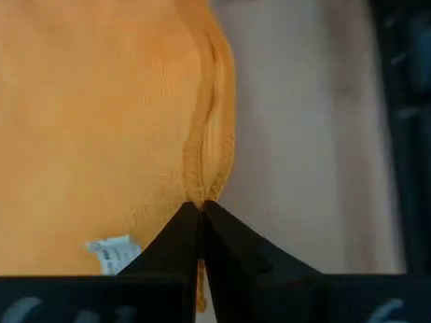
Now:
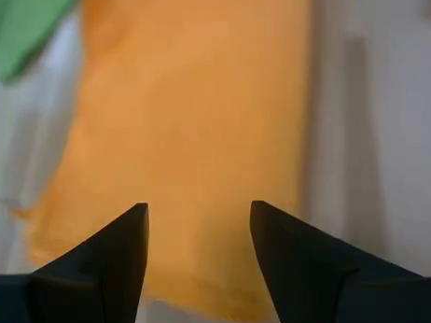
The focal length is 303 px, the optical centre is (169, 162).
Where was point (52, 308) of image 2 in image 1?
on the gripper
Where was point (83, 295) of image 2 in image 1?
on the gripper
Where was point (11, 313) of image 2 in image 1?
on the gripper
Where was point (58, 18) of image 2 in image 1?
out of view
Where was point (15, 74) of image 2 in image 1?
out of view
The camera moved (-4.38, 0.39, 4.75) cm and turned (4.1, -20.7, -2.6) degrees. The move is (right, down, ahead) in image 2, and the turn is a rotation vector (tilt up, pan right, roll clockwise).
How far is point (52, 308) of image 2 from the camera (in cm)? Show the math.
In image 1: it moves with the camera, so can't triangulate
Estimated depth ≈ 3.9 cm
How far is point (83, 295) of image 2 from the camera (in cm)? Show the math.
In image 1: it moves with the camera, so can't triangulate
Estimated depth ≈ 4.9 cm
